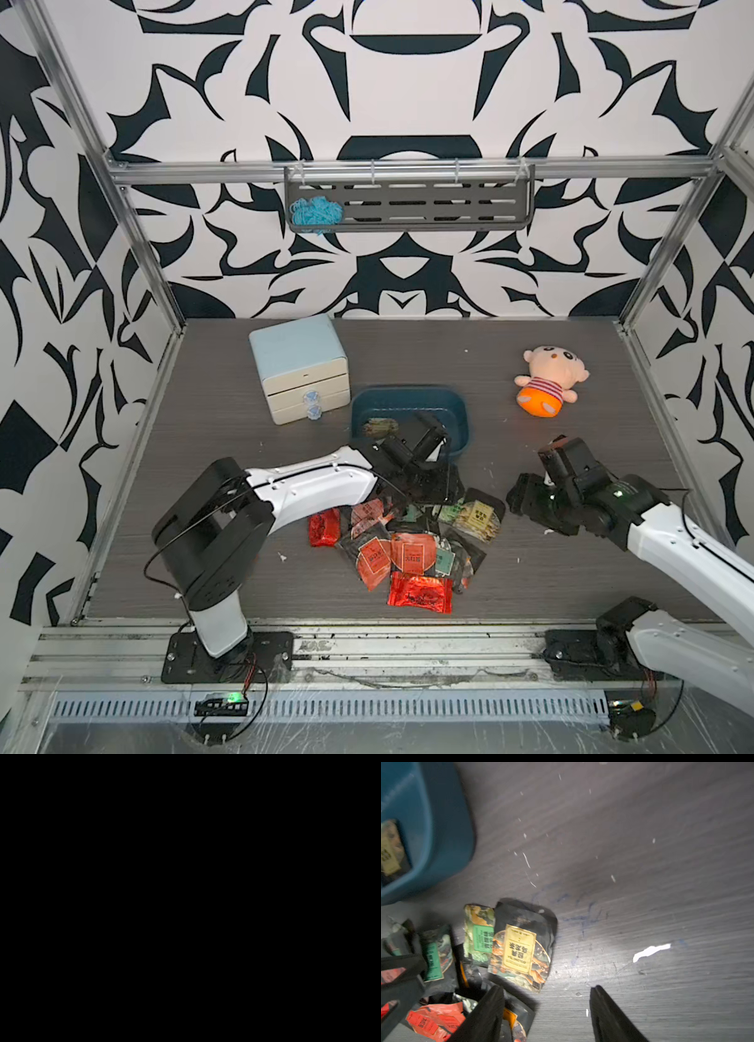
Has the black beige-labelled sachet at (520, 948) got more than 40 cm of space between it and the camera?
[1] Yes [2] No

[2] No

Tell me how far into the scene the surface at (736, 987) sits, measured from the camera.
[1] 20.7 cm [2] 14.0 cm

[2] 14.0 cm

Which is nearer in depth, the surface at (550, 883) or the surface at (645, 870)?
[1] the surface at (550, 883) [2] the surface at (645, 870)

[2] the surface at (645, 870)

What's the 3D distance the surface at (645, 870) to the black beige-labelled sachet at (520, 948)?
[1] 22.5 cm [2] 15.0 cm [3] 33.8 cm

[2] 15.0 cm

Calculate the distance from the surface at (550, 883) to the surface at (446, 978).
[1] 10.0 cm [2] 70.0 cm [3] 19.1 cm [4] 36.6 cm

[3] 19.1 cm

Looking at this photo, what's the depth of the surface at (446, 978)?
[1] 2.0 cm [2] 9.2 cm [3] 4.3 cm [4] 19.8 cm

[4] 19.8 cm

